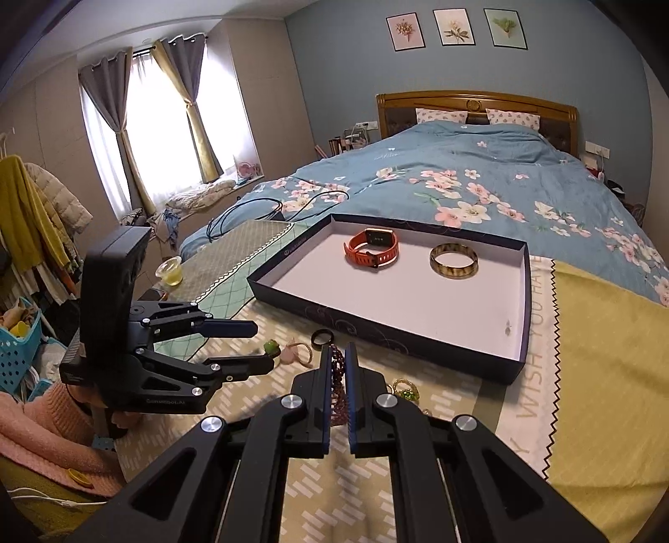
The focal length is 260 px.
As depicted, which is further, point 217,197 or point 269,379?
point 217,197

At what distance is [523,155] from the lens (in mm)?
1064

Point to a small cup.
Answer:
(169,269)

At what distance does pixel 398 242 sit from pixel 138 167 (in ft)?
8.13

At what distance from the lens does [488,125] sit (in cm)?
133.2

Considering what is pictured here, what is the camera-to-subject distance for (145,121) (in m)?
1.48

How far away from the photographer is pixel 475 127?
1391 mm

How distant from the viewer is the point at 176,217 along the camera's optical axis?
181.0 cm

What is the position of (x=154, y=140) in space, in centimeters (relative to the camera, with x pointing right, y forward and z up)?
(-169.5, 164.0, 138.5)

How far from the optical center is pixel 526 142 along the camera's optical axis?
1120mm

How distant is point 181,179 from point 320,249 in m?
2.47

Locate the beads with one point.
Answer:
(338, 376)

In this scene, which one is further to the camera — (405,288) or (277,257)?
(277,257)

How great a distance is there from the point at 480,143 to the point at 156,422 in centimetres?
189.6

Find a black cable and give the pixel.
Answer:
(267, 209)

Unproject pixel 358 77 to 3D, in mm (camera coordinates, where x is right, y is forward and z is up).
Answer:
(219, 1897, 2103)

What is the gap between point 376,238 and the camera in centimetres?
34.8

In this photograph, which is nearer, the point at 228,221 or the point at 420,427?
the point at 420,427

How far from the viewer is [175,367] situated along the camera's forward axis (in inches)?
5.68

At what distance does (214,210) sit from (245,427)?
92.48 inches
